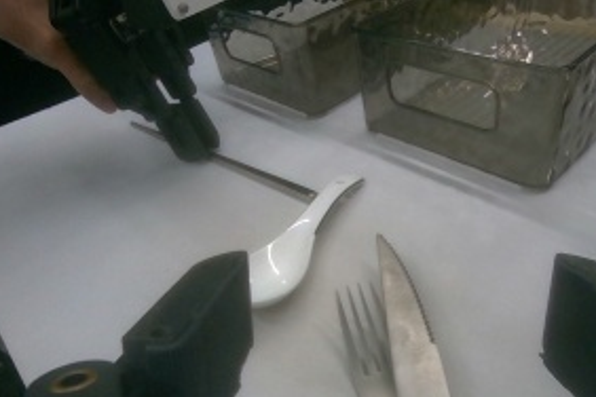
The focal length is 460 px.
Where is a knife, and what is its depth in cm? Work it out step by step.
Position in the image: (421, 383)
Edge pixels: (393, 370), (441, 364)
Size in the image = √((441 - 393)² + (370 - 364)²) = 48 px
Physical size ≈ 1.9 cm
Distance = focal length × physical size / size in the image = 460 × 1.9 / 48 = 18.2 cm
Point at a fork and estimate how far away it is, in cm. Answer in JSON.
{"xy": [364, 336], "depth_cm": 21.9}
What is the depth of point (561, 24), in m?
0.447
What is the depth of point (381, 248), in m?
0.239
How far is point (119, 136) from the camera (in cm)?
40.8
